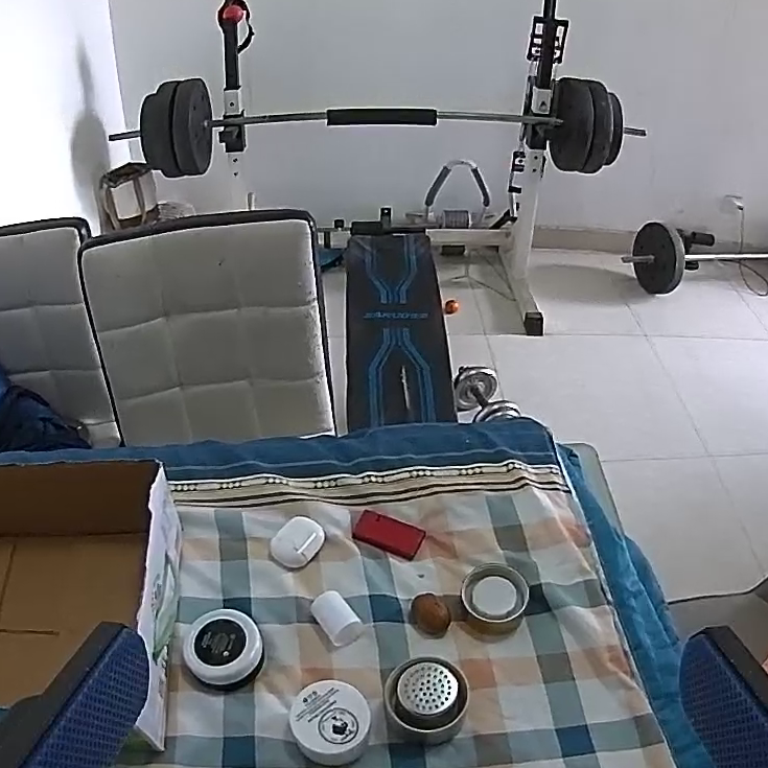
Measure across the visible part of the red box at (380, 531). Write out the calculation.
Physical size ≈ 7.3 cm
Endpoints: (354, 521), (420, 547)
Size in the image = √((420 − 354)² + (547 − 521)²) = 71 px
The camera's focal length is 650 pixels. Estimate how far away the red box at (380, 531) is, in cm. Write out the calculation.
Distance from the camera = focal length × physical size / size in the image = 650 × 7.3 / 71 = 66.8 cm
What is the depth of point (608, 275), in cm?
243.0
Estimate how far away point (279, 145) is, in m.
2.048
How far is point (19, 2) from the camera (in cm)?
112.6
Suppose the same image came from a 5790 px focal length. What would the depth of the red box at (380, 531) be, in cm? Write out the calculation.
Distance from the camera = focal length × physical size / size in the image = 5790 × 7.3 / 71 = 595.3 cm
